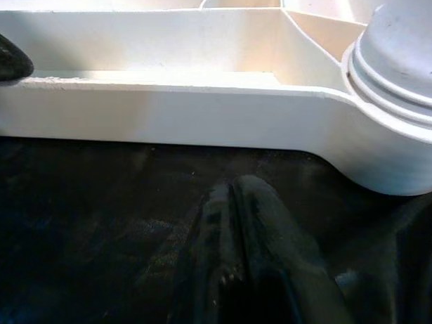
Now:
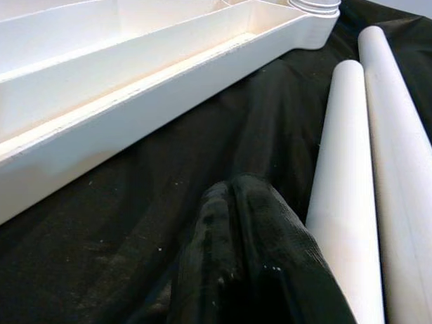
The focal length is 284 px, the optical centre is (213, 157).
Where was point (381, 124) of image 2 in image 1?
out of view
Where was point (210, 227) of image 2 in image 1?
on the gripper
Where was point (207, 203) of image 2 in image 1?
on the gripper
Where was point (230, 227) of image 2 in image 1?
on the gripper
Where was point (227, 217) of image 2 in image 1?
on the gripper
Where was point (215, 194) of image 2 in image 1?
on the gripper
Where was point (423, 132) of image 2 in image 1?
out of view
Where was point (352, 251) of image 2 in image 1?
out of view
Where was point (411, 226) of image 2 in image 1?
out of view
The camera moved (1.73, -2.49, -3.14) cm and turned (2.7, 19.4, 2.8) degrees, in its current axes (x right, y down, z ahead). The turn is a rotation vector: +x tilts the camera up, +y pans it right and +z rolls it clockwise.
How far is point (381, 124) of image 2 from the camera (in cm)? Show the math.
In image 1: out of view, so can't triangulate
Depth by eye ≈ 16.8 cm
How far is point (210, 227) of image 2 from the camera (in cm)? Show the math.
In image 1: it moves with the camera, so can't triangulate
Depth by eye ≈ 6.7 cm
